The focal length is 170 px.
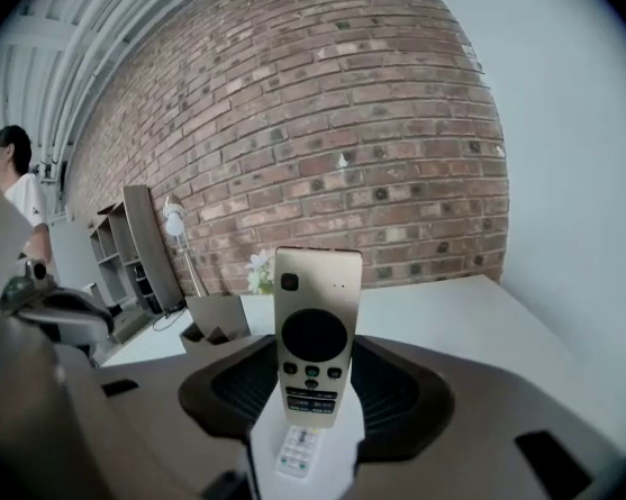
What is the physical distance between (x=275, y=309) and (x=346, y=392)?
0.872ft

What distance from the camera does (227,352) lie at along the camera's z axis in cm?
6.6

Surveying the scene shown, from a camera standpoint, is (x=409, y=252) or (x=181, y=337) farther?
(x=409, y=252)

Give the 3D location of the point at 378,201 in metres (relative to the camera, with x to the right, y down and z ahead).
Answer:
(0.183, -0.136, 0.452)

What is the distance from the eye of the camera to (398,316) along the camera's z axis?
385 millimetres

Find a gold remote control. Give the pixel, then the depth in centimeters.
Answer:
(317,296), 8.4 centimeters

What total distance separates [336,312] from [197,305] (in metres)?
0.363

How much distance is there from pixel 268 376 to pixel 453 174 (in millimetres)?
593

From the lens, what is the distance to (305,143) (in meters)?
0.441

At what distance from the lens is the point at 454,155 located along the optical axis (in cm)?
36.3

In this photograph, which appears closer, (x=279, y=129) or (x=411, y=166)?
(x=411, y=166)

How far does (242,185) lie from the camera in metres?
0.516

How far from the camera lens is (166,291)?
0.649 metres

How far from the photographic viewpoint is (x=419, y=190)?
0.417 metres

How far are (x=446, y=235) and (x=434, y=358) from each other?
1.717 ft

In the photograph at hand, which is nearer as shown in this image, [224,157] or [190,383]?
[190,383]

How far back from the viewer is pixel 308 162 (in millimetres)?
456

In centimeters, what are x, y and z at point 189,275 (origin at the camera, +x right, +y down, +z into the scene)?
(-58.3, 11.9, 69.4)
